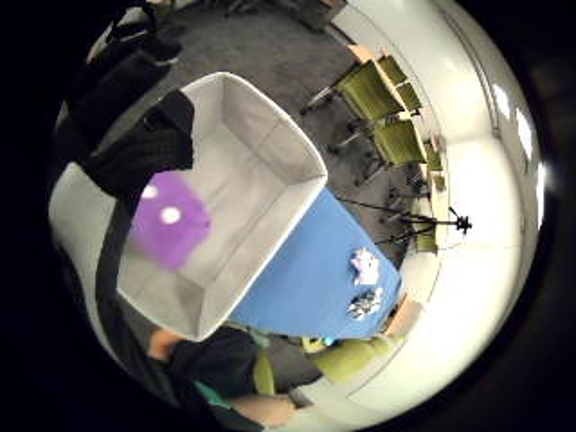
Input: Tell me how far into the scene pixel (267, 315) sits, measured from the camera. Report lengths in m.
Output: It's about 0.290m away.
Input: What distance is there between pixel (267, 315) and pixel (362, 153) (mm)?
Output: My estimate is 1759mm.
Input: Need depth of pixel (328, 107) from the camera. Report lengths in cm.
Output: Roughly 135.8cm.
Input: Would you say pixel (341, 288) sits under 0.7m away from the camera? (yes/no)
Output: yes
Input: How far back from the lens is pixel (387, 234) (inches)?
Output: 62.8in from the camera.
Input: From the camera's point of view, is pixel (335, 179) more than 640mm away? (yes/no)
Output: yes
